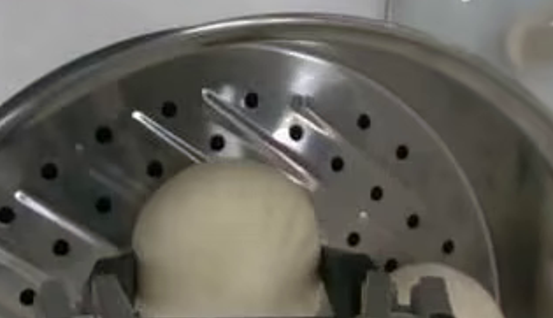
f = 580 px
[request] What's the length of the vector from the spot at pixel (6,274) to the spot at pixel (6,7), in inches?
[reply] 7.6 in.
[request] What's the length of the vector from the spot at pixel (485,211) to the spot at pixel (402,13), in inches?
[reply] 8.0 in.
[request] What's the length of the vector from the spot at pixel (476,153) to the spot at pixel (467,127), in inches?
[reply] 0.6 in.
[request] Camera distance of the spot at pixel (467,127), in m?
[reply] 0.260 m.
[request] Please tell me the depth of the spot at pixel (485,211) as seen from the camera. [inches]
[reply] 11.3 in.
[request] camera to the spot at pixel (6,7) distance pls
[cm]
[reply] 33.3 cm.
